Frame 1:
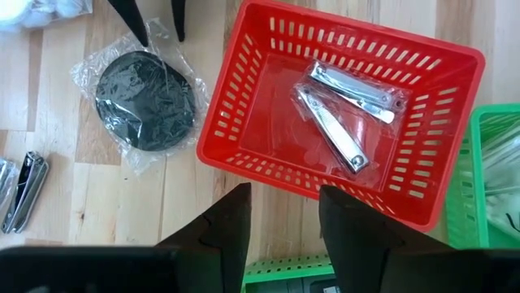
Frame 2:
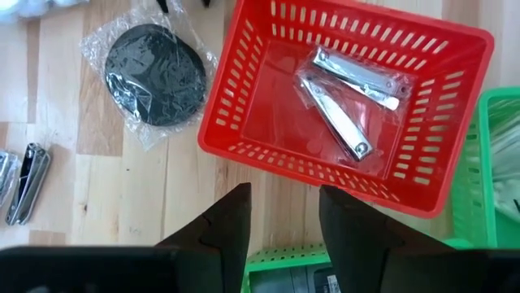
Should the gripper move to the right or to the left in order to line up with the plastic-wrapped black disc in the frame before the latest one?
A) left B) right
A)
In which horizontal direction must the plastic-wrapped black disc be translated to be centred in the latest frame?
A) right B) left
A)
